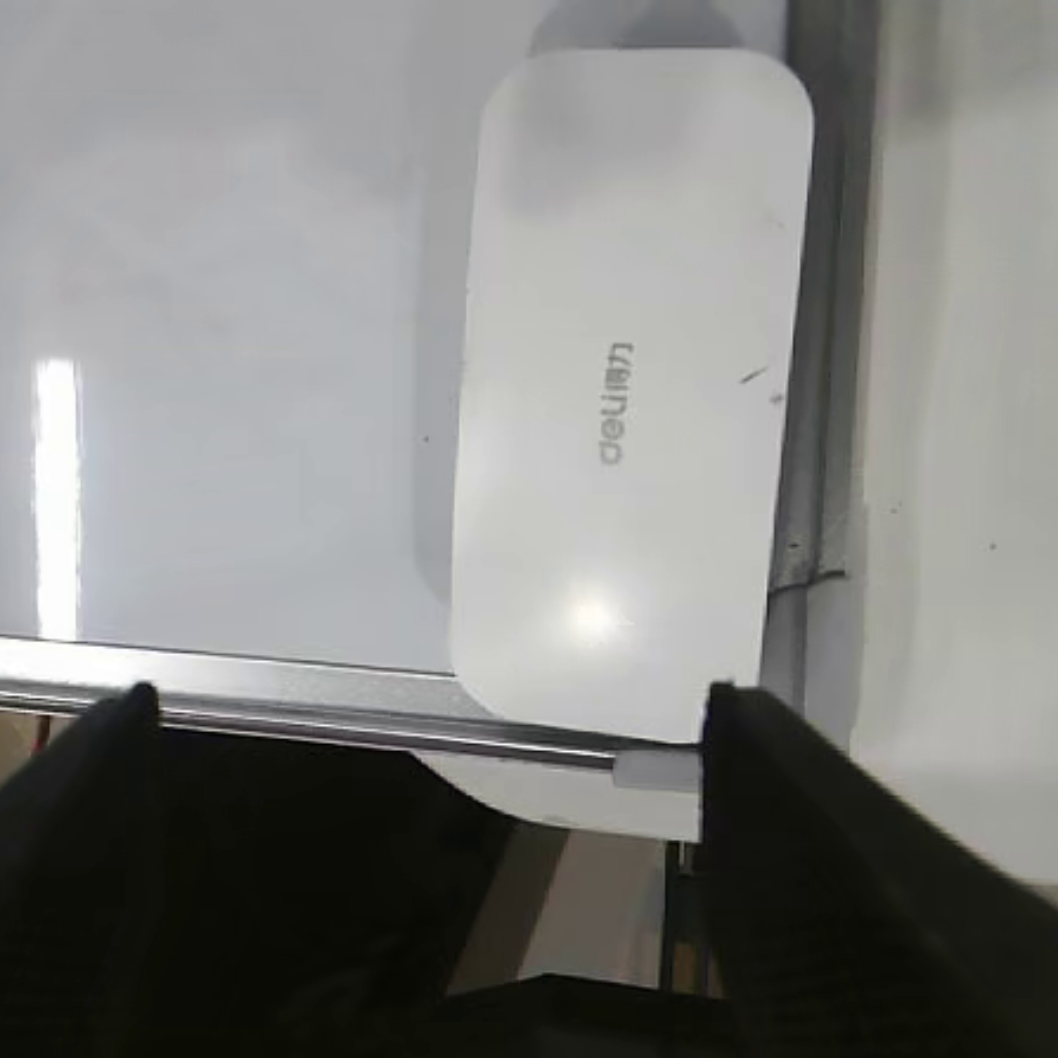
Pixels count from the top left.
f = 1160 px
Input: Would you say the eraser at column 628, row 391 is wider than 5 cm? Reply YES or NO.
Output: YES
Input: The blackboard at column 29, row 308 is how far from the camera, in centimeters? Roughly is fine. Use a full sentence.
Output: The z-distance from the camera to the blackboard at column 29, row 308 is 29 cm.
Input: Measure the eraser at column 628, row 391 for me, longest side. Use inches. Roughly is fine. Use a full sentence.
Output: Lengthwise, the eraser at column 628, row 391 comes in at around 5 in.
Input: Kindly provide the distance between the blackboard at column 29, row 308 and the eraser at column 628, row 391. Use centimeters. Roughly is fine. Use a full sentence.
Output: The blackboard at column 29, row 308 and the eraser at column 628, row 391 sit about 16 cm from each other.
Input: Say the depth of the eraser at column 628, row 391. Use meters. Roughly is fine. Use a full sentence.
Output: Relative to the camera, the eraser at column 628, row 391 sits at a depth of 0.22 m.
